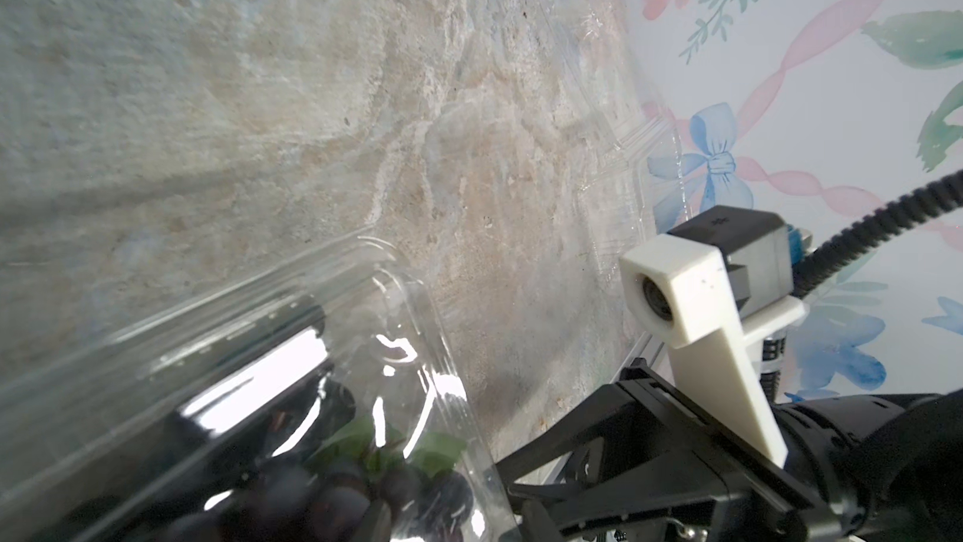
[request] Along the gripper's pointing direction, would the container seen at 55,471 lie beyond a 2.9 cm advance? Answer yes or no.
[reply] no
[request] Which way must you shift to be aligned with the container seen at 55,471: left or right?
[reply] left
